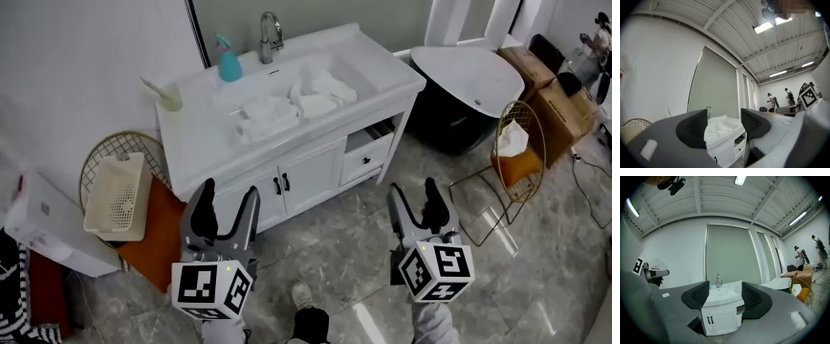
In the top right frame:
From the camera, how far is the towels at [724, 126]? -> It's 0.61 m away.
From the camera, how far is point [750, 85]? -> It's 2.58 m away.
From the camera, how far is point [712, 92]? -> It's 1.10 m away.
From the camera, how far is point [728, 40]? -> It's 1.35 m away.
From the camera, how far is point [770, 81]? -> It's 3.28 m away.
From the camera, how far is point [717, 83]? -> It's 1.26 m away.
